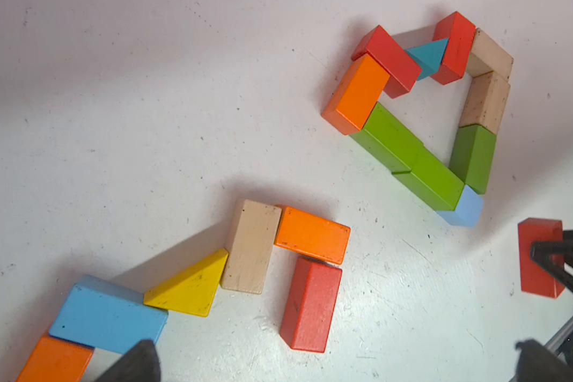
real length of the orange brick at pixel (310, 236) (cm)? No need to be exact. 6 cm
